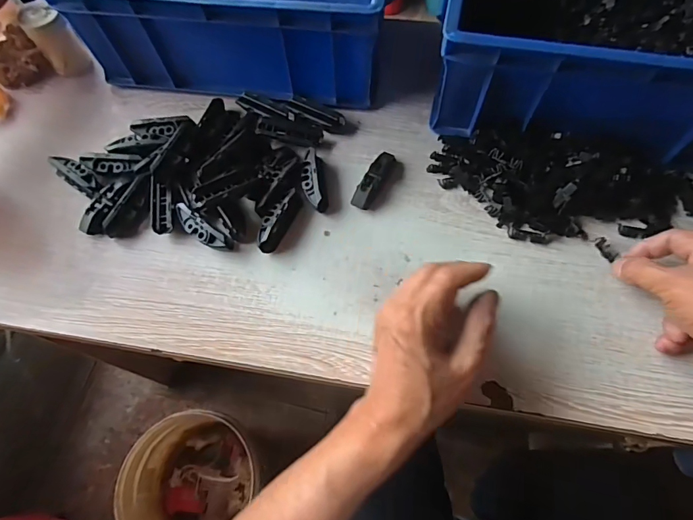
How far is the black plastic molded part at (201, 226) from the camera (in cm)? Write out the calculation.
Edges: (174, 208), (232, 249)
Actual span ≈ 7.0 cm
Span in pixels = √((232 - 174)² + (249 - 208)²) = 71 px
Focal length ≈ 430 px
Depth = focal length · actual span / span in pixels = 430 · 7.0 / 71 = 42.4 cm
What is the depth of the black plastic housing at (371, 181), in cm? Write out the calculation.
Edges: (391, 153), (357, 208)
Actual span ≈ 6.7 cm
Span in pixels = √((391 - 357)² + (208 - 153)²) = 65 px
Depth = focal length · actual span / span in pixels = 430 · 6.7 / 65 = 44.3 cm
